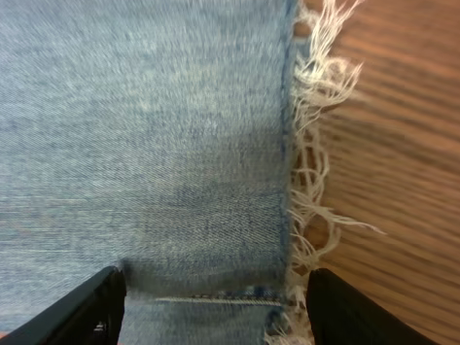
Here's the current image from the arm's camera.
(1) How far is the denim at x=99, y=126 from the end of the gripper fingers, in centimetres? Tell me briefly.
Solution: The distance from the fingertips to the denim at x=99, y=126 is 7.7 cm.
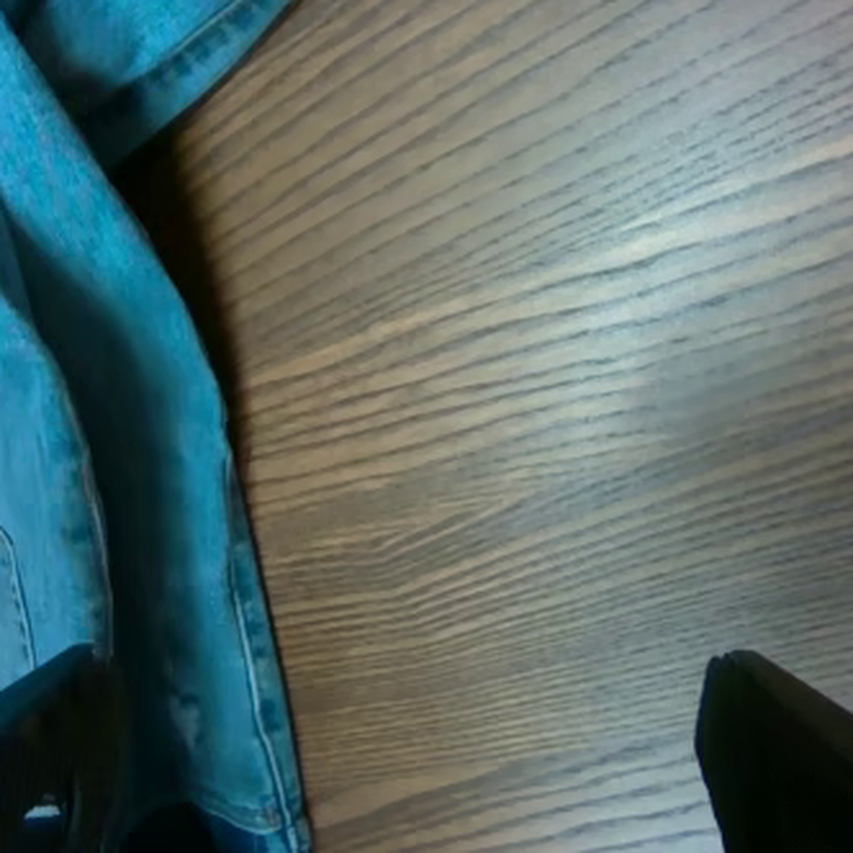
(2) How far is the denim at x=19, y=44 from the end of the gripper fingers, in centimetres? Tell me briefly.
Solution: The distance from the fingertips to the denim at x=19, y=44 is 23.6 cm.
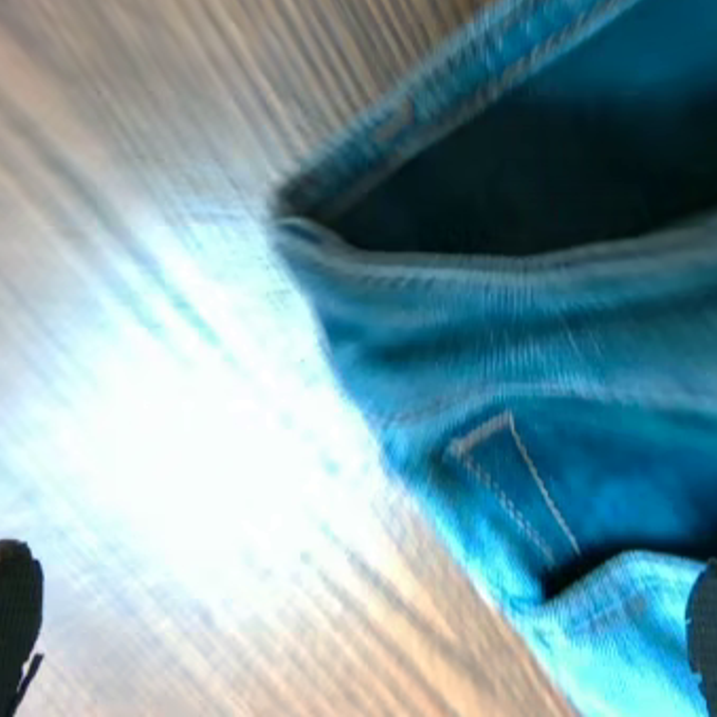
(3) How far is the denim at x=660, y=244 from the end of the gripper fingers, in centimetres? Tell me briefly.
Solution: The distance from the fingertips to the denim at x=660, y=244 is 7.5 cm.
